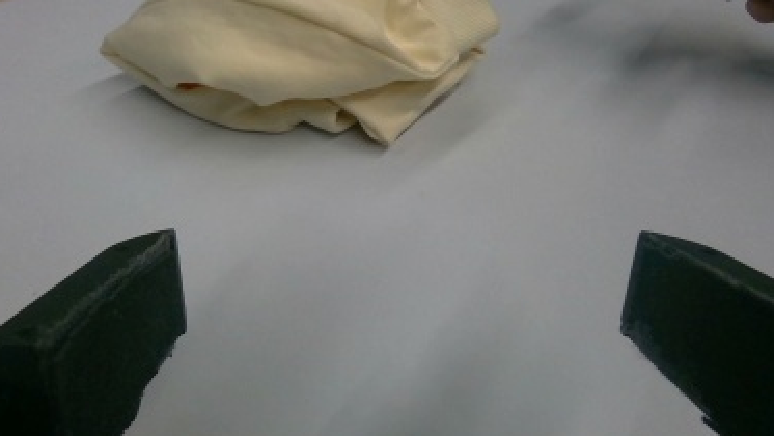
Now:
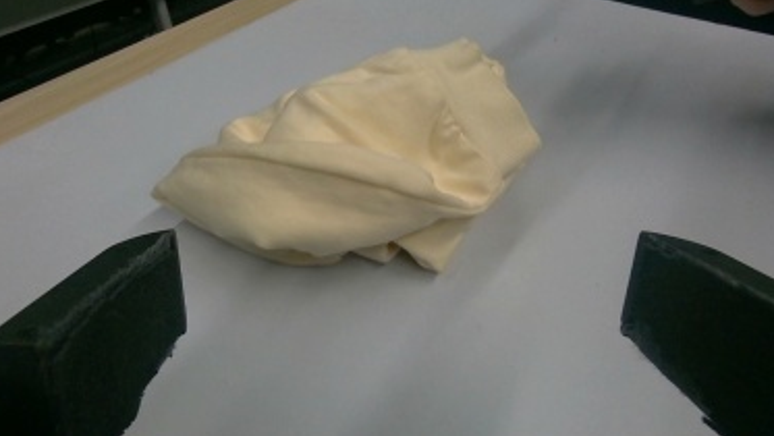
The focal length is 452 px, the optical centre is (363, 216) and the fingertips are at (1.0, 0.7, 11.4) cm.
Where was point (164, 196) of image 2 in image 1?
[115, 51]
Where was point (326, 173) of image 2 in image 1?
[274, 8]
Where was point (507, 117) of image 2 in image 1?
out of view
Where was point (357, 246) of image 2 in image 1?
[303, 94]
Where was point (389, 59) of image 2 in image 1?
out of view
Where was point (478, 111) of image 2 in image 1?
out of view
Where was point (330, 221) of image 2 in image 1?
[275, 60]
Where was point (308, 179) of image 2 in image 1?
[254, 15]
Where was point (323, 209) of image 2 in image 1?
[269, 48]
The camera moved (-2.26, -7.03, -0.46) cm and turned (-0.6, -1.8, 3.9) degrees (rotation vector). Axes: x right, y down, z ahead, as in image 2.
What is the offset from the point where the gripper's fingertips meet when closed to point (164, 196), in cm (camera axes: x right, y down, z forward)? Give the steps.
Match in image 1: (115, 51)
Lens distortion: small
Corrected for the turn = (115, 51) rotated by (0.6, 1.8, -3.9) degrees = (122, 65)
Disparity in y = 65 - 196 = -131 px
Pixels from centre = 65 - 216 = -151 px
Depth = (focal length * move down - pixels from centre * move ahead) / disparity = (452 * (-7.03) - (-151) * (-0.46)) / (-131) = (-3177.56 - 69.46) / (-131) = -3247.02 / (-131) = 24.8 cm
Right of the camera = (x - centre x) * depth / focal length = (164 - 363) * 24.8 / 452 = -10.9 cm
Down from the camera = (y - centre y) * depth / focal length = (196 - 216) * 24.8 / 452 = -1.1 cm
From the fingertips = (right, down, depth) - fingertips = (-10.9, -1.1, 24.8) - (1.0, 0.7, 11.4) = (-11.9, -1.8, 13.4) cm
Between the fingers? no
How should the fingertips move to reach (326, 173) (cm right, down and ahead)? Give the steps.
Match in image 1: (274, 8)
Lens distortion: small
Corrected for the turn = (274, 8) rotated by (0.6, 1.8, -3.9) degrees = (274, 10)
Disparity in y = 10 - 173 = -163 px
Pixels from centre = 10 - 216 = -206 px
Depth = (focal length * move down - pixels from centre * move ahead) / disparity = (452 * (-7.03) - (-206) * (-0.46)) / (-163) = (-3177.56 - 94.76) / (-163) = -3272.32 / (-163) = 20.1 cm
Right of the camera = (x - centre x) * depth / focal length = (326 - 363) * 20.1 / 452 = -1.6 cm
Down from the camera = (y - centre y) * depth / focal length = (173 - 216) * 20.1 / 452 = -1.9 cm
From the fingertips = (right, down, depth) - fingertips = (-1.6, -1.9, 20.1) - (1.0, 0.7, 11.4) = (-2.6, -2.6, 8.7) cm
Between the fingers? no
